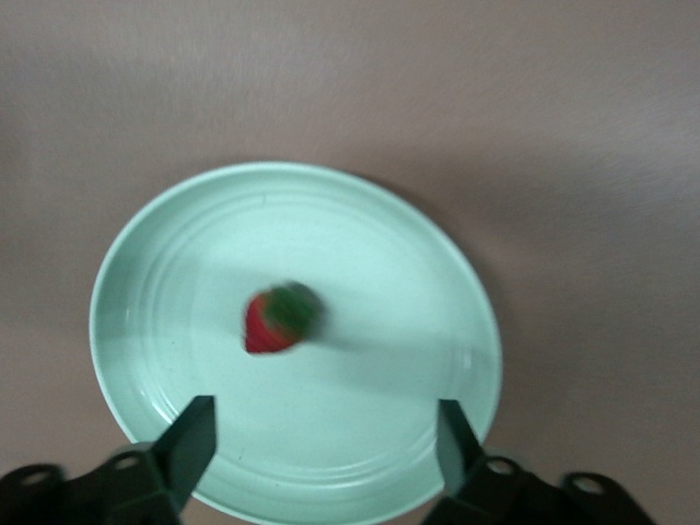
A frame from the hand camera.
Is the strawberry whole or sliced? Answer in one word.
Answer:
Whole
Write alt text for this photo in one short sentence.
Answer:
A red strawberry with a green top sits on a pale green plate, with two dark gripper fingers at the bottom edge.
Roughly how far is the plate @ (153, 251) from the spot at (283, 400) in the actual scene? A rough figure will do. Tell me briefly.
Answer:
Roughly 105 millimetres in a straight line.
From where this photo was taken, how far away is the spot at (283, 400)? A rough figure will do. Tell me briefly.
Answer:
That's 235 millimetres.
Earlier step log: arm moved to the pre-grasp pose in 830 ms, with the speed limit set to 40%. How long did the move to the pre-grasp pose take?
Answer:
830 ms
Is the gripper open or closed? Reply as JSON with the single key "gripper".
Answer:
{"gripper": "open"}
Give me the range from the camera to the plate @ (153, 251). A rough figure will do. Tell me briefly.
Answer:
The depth is 205 millimetres.
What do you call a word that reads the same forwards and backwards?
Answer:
A palindrome
